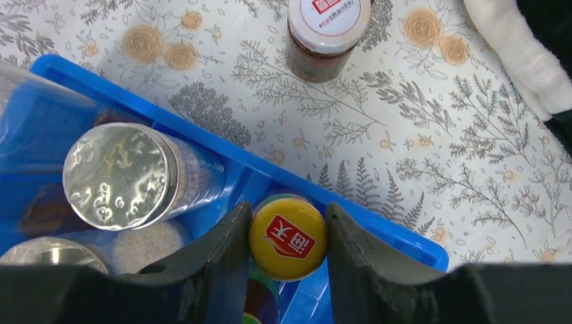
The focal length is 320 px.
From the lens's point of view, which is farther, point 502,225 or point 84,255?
point 502,225

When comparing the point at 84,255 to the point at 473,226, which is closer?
the point at 84,255

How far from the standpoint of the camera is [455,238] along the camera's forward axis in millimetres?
326

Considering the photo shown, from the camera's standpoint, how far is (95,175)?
0.17m

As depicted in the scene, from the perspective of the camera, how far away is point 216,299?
75 millimetres

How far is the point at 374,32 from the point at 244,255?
29.5 cm

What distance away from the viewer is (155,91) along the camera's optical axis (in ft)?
1.08

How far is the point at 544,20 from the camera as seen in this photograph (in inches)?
10.19

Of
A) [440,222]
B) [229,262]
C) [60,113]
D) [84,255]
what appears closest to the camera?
[229,262]

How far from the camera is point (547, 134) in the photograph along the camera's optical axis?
33.2 cm

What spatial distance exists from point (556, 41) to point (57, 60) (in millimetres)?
391

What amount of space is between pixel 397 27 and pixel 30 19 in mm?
374

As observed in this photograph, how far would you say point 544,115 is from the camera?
318 millimetres

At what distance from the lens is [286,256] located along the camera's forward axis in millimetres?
125

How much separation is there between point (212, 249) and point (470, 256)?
1.064 ft

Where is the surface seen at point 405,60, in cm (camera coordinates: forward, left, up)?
(33.4, -12.4, 10.5)

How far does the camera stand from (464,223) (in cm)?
32.6

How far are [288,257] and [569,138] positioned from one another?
1.107ft

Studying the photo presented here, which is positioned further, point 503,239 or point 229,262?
point 503,239

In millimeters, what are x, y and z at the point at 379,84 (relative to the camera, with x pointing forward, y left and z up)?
(332, -97, 79)

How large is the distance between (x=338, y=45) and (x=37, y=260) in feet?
0.73

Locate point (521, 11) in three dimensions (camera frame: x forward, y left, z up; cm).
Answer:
(27.3, -20.2, 12.9)

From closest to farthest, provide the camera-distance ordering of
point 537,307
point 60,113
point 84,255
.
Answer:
1. point 537,307
2. point 84,255
3. point 60,113
